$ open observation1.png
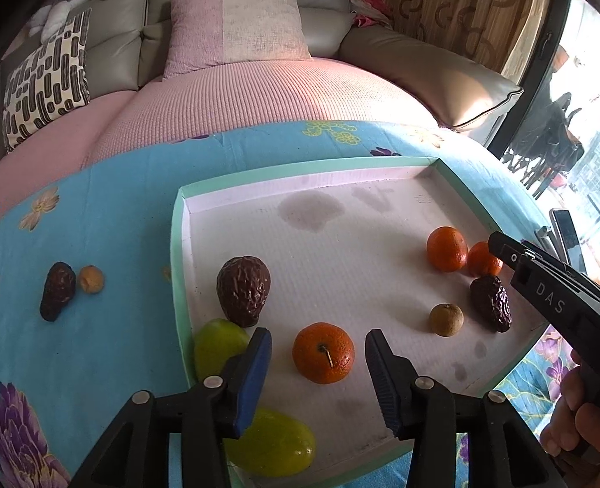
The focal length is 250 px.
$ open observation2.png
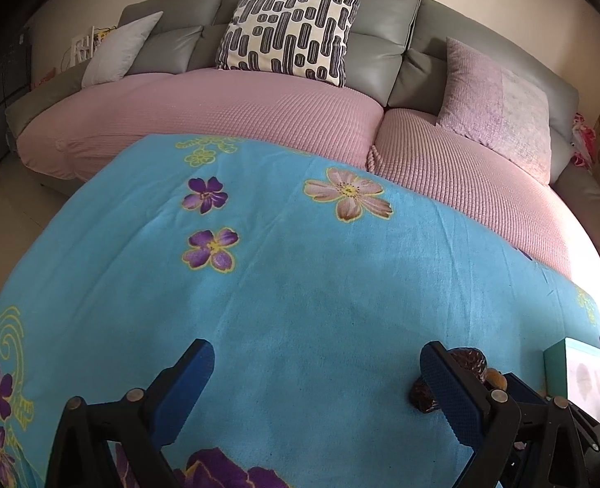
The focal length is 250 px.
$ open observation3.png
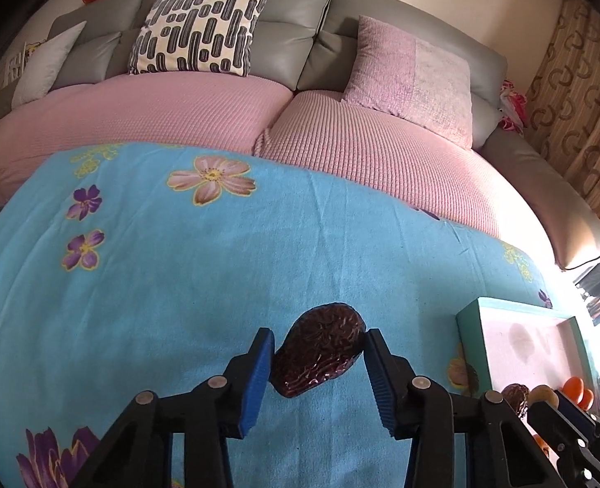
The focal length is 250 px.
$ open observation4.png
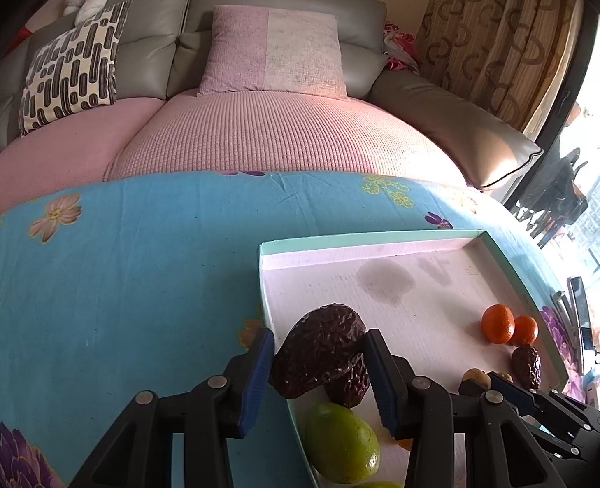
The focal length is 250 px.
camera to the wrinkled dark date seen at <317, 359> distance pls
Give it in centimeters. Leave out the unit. 11
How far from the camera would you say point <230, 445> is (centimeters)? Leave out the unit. 11
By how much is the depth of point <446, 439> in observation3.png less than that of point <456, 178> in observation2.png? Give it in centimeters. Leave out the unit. 29
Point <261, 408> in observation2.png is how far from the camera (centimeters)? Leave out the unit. 11
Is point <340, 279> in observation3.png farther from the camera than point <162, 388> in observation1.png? Yes.
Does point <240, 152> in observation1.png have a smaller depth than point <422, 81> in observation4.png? Yes.
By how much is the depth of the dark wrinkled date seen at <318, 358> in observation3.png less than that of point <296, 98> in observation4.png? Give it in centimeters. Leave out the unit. 42
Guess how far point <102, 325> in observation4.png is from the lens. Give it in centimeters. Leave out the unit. 14
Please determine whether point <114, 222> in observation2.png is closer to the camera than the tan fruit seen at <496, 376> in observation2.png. No.
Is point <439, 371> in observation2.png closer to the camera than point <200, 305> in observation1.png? Yes.
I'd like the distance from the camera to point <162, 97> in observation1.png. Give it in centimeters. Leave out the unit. 40
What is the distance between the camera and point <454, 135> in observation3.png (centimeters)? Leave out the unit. 56
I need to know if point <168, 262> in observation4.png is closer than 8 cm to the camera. No.
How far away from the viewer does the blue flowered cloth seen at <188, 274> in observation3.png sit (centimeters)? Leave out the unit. 16
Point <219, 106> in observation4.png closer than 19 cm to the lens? No.
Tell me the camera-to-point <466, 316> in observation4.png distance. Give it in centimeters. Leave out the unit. 20
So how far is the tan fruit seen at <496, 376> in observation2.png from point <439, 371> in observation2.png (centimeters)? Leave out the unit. 10
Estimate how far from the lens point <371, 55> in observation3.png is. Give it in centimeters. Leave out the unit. 53
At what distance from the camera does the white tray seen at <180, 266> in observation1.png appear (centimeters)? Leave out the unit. 16
